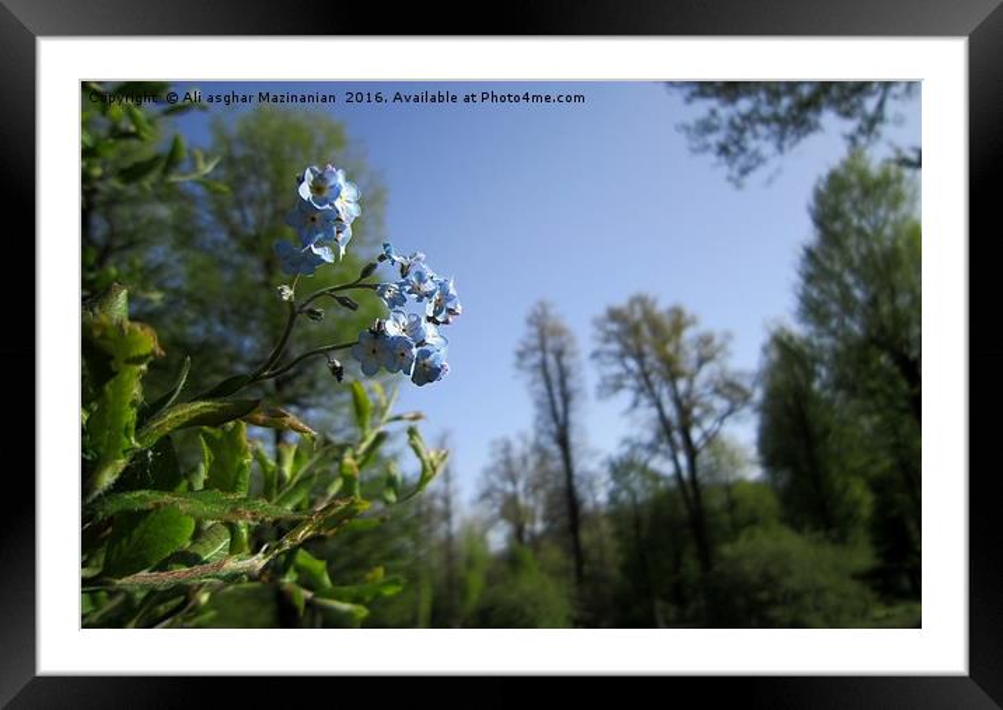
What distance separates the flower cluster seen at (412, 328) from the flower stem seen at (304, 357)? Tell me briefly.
Straight line: 0.030 m.
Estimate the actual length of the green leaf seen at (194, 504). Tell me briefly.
close to 0.044 m
